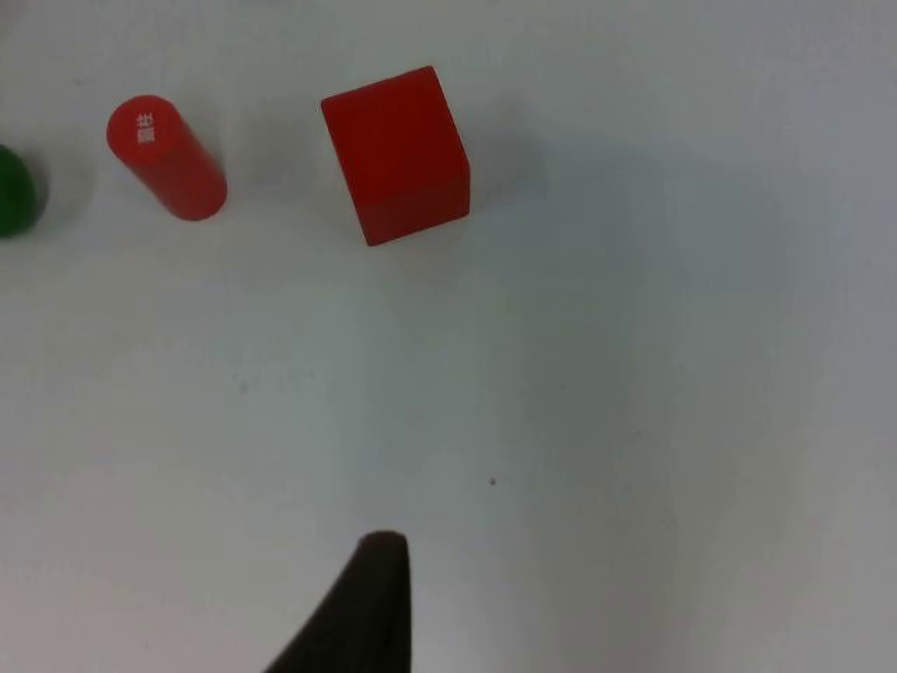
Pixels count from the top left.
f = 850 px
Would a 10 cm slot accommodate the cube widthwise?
yes
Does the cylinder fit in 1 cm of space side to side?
no
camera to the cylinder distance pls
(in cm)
From the viewpoint of this photo, the cylinder is 33.2 cm away.
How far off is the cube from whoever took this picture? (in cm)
The photo places the cube at a depth of 33.6 cm.
